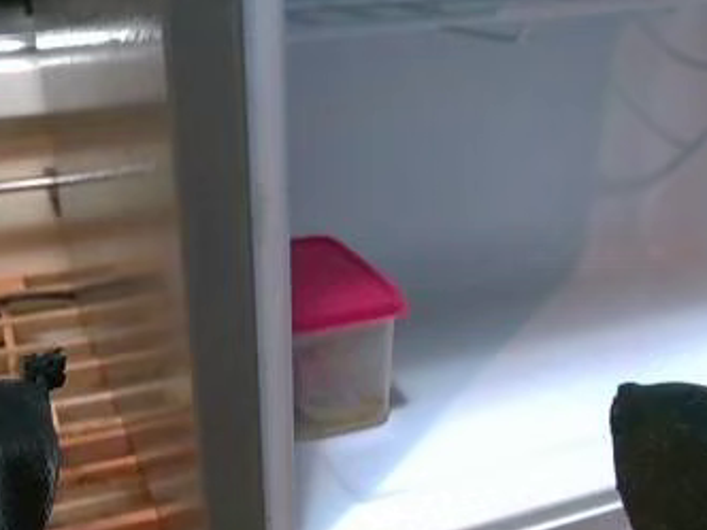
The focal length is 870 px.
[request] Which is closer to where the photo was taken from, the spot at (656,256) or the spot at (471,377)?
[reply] the spot at (471,377)
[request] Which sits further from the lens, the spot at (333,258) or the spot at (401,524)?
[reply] the spot at (333,258)
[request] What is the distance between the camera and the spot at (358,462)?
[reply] about 40.0 cm
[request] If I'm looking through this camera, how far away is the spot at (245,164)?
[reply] about 25.4 cm
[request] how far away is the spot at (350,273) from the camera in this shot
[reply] about 42.0 cm
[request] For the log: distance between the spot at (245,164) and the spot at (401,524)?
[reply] about 18.4 cm
